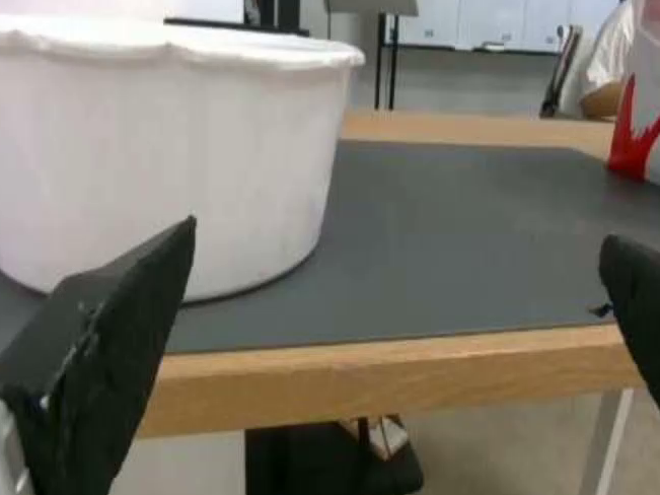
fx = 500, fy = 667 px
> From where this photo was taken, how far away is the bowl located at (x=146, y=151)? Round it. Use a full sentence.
Seen from the camera, the bowl located at (x=146, y=151) lies at a depth of 0.24 m.
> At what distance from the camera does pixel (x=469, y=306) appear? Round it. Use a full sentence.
The camera is separated from pixel (x=469, y=306) by 0.29 m.
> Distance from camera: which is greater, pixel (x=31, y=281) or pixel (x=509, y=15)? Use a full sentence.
Between pixel (x=31, y=281) and pixel (x=509, y=15), the object deeper in the scene is pixel (x=509, y=15).
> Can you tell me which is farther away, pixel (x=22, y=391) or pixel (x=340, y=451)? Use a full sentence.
Of pixel (x=22, y=391) and pixel (x=340, y=451), the one sitting further away is pixel (x=340, y=451).
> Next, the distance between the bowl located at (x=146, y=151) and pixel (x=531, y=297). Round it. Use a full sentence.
The bowl located at (x=146, y=151) and pixel (x=531, y=297) are 0.23 m apart.
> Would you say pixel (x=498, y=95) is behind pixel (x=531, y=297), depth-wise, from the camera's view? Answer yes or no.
Yes.
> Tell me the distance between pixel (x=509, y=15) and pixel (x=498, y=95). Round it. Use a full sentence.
Between pixel (x=509, y=15) and pixel (x=498, y=95), the distance is 0.40 m.
